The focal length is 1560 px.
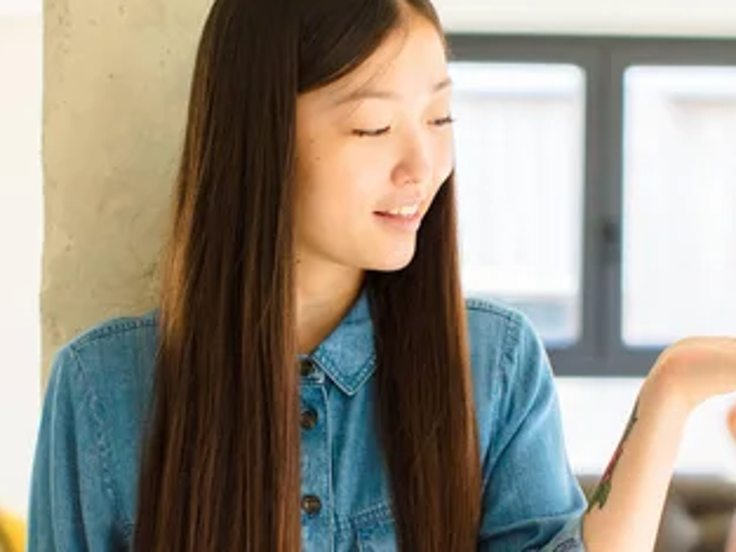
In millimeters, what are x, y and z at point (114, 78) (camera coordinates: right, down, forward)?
(-241, -187, 1496)

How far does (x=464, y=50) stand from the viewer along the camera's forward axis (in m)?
5.34

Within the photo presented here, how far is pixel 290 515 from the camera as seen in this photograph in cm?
121

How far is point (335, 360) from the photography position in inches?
50.4

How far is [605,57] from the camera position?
5.33m

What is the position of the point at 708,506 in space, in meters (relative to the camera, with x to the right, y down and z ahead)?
(0.98, 0.66, 4.47)

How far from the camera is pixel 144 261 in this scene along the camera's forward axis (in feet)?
4.92

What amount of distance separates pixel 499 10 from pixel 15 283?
1770 millimetres

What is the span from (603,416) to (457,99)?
1.21 metres

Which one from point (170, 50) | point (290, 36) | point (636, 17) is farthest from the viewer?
point (636, 17)

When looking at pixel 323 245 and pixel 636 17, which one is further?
pixel 636 17

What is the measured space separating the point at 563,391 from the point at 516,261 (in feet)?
1.58

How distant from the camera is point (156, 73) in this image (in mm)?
1495

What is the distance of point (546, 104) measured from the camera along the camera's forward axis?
17.7ft

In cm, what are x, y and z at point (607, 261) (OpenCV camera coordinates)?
(83, -5, 537)

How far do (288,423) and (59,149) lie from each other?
17.2 inches

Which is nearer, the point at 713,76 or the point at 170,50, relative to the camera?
the point at 170,50

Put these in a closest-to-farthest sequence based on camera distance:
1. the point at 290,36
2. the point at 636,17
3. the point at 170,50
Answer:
the point at 290,36 < the point at 170,50 < the point at 636,17

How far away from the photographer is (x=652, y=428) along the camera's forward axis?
1139 mm

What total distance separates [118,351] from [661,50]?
431 centimetres

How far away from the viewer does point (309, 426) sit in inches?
50.1

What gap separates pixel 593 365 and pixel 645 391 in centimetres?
427

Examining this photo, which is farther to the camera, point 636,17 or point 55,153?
point 636,17
